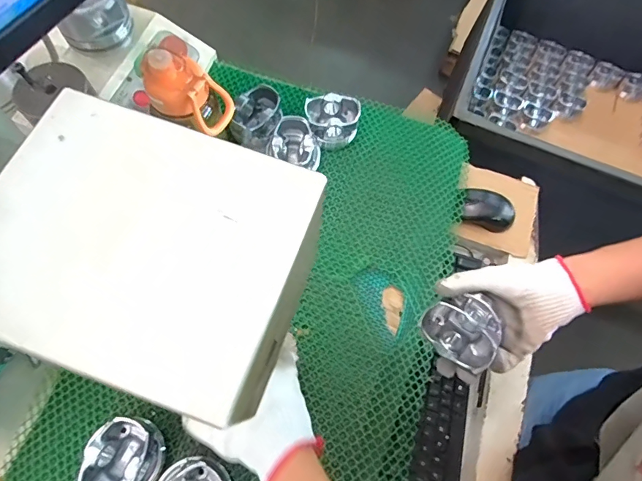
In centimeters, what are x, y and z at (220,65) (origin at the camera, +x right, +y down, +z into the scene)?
(-16.3, -28.3, 67.5)

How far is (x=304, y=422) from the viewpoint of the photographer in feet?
1.23

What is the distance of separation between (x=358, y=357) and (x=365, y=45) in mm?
1537

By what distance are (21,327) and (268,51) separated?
71.53 inches

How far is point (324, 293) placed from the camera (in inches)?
21.34

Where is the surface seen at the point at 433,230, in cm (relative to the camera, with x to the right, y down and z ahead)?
(16.3, -1.4, 60.1)

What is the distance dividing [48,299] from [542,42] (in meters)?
1.44

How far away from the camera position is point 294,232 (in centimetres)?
15.9

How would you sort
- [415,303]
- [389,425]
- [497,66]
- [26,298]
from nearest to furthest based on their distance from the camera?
[26,298] → [389,425] → [415,303] → [497,66]

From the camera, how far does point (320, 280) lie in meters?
0.55

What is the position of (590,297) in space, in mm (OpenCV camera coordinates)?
(264, 56, 409)

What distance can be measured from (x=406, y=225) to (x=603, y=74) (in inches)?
40.39

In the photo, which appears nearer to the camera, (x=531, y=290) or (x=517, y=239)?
(x=531, y=290)

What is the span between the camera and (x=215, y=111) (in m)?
0.54

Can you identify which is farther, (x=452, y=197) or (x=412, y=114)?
(x=412, y=114)

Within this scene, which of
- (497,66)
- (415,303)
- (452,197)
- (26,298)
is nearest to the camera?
(26,298)

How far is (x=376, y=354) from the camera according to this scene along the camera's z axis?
1.701ft

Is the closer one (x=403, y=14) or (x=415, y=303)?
(x=415, y=303)

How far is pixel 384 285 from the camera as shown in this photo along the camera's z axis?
558mm

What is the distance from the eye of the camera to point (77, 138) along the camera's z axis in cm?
16.1

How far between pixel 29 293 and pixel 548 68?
1405 millimetres

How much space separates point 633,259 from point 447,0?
175.7 centimetres

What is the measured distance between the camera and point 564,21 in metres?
1.33
